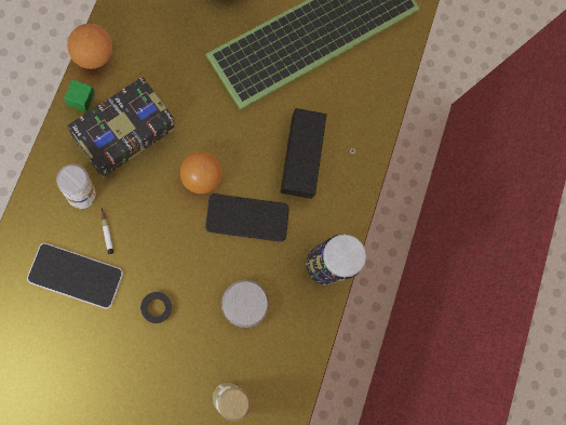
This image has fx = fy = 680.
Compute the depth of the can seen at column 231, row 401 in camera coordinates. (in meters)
Roughly 1.09 metres from the viewpoint.
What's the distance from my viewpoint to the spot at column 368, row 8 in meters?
1.39 metres from the camera.
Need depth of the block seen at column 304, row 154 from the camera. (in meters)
1.29 metres, roughly.
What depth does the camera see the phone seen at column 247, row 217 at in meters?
1.28 metres, roughly.
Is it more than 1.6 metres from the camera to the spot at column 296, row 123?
No.
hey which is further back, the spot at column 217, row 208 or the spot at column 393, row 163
Looks like the spot at column 393, row 163.
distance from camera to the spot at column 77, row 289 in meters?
Its depth is about 1.20 metres.
